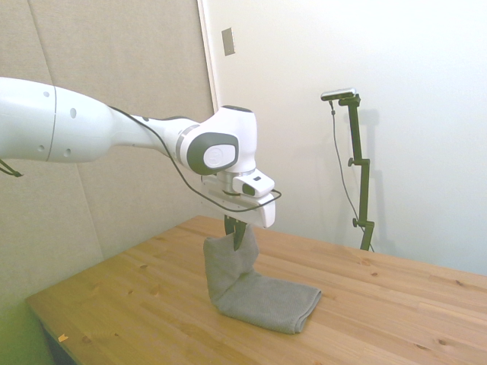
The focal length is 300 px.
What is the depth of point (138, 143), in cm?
60.1
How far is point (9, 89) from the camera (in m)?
0.376
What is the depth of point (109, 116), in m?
0.466
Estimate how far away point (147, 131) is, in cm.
60.3
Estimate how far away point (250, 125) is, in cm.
60.9
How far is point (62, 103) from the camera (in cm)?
40.9
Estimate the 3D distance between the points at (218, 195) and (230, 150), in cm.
16.6
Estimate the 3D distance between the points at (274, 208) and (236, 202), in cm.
9.0
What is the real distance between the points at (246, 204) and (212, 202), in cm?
10.5
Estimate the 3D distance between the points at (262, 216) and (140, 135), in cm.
30.0
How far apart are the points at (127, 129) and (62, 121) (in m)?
0.168
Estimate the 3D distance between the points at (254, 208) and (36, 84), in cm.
43.8
